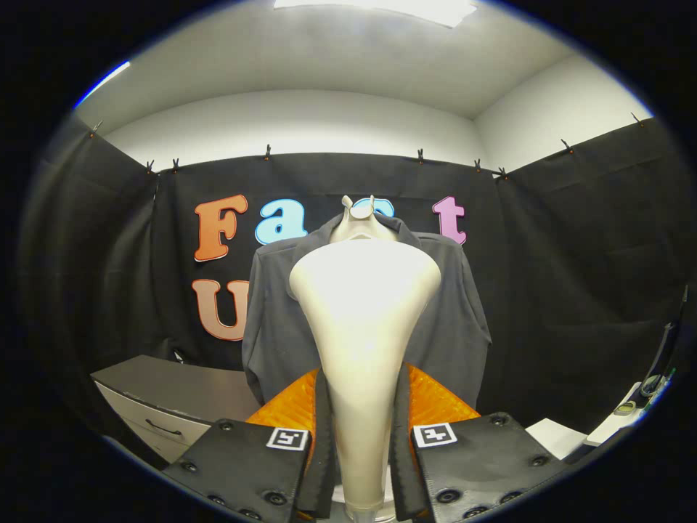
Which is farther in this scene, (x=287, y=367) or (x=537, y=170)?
(x=537, y=170)

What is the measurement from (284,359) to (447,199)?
1172mm

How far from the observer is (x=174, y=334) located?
89.7cm

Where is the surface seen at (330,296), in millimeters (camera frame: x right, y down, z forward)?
(-11, 23, 136)

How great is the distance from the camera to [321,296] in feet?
0.453

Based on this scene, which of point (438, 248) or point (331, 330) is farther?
point (438, 248)

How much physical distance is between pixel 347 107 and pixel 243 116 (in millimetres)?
745

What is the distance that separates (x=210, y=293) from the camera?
0.967 meters

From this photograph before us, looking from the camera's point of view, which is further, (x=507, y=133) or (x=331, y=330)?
(x=507, y=133)

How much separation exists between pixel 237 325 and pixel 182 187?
33.67 inches

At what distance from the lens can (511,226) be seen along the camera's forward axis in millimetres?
1180

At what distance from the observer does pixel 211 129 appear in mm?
1118

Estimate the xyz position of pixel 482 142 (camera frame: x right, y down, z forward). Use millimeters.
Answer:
(1133, -1184, 1507)

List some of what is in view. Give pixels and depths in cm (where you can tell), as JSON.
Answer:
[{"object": "cream-white garment steamer", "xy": [361, 305], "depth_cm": 12.9}, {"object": "grey cabinet", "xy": [172, 396]}, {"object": "dark grey jacket", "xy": [455, 320], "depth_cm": 36.6}]

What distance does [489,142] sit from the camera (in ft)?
4.677

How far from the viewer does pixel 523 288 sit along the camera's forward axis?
1054 millimetres

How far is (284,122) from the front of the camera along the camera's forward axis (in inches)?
48.04

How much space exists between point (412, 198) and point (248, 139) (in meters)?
1.066
